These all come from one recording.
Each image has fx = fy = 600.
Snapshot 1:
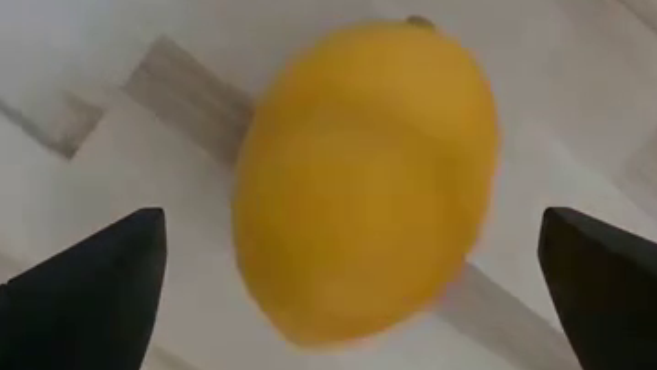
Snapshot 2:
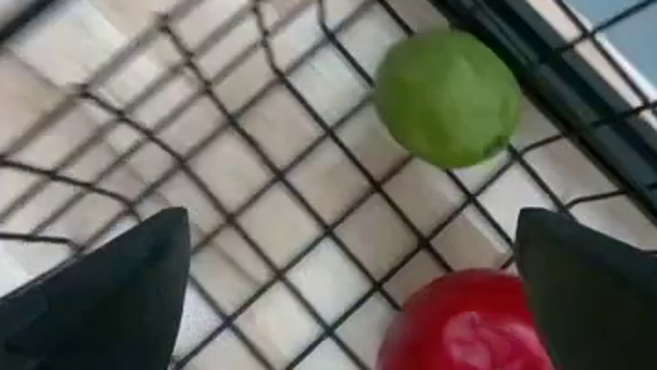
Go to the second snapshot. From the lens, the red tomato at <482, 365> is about 17.0 cm away.
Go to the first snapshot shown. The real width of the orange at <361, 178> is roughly 5.6 cm.
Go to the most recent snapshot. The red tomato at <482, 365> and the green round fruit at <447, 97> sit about 8.2 cm from each other.
